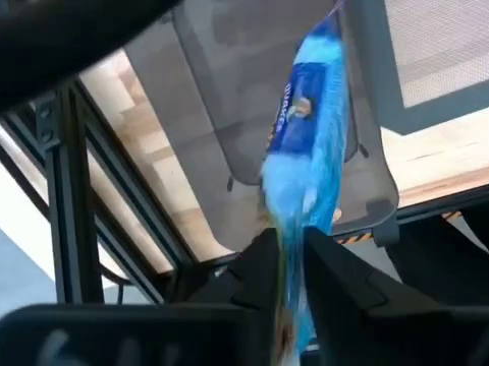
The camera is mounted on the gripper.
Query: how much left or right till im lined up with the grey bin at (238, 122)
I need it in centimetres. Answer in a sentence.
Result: Seen from the wrist camera, the grey bin at (238, 122) is offset from the fingertips by 3.2cm left.
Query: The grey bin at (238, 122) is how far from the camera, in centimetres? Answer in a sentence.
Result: The picture puts the grey bin at (238, 122) at a depth of 29.6cm.
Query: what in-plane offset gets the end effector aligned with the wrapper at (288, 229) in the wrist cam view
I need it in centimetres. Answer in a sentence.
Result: To point right at the wrapper at (288, 229), I need to shift 0.2cm left and 1.1cm up.
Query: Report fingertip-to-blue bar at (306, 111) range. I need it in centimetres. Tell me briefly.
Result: Distance from the fingertips to the blue bar at (306, 111): 4.5cm.
